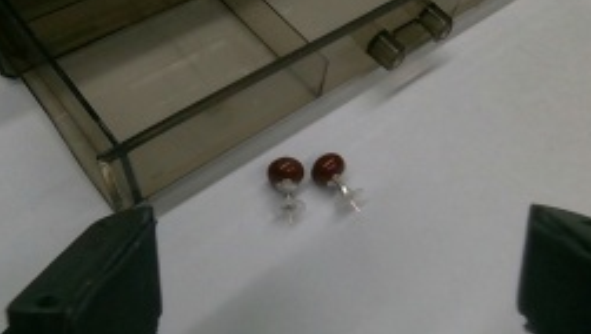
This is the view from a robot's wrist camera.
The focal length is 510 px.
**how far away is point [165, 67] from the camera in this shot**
It's 18.4 cm away.

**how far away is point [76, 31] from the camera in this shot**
It's 18.0 cm away.

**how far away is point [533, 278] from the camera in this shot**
It's 8.9 cm away.

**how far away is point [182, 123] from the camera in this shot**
It's 13.7 cm away.

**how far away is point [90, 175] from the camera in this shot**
It's 15.4 cm away.

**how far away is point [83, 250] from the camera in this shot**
It's 7.2 cm away.

